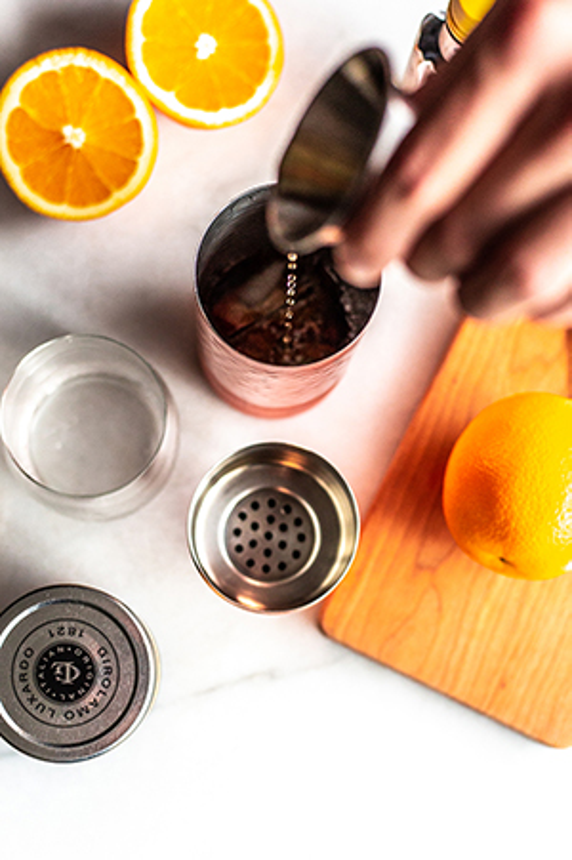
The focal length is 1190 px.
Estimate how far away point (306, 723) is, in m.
0.55
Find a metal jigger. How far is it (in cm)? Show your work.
Pixel: (336, 153)
Edges: (285, 252), (386, 56)
Size in pixels = sqrt((386 - 285)**2 + (252 - 56)**2) = 220 px
Real size ~ 8.3 cm
Depth = focal length * real size / size in pixels = 1190 * 8.3 / 220 = 44.9 cm
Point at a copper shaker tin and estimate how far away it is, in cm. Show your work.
Pixel: (262, 317)
Edges: (227, 206), (307, 407)
Size in pixels = sqrt((307 - 227)**2 + (407 - 206)**2) = 216 px
Real size ~ 9.8 cm
Depth = focal length * real size / size in pixels = 1190 * 9.8 / 216 = 54.0 cm
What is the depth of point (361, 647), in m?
0.55
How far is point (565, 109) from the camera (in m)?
0.36
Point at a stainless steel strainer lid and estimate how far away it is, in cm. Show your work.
Pixel: (273, 527)
Edges: (197, 567), (349, 489)
Size in pixels = sqrt((349 - 197)**2 + (567 - 489)**2) = 171 px
Real size ~ 8.0 cm
Depth = focal length * real size / size in pixels = 1190 * 8.0 / 171 = 55.7 cm
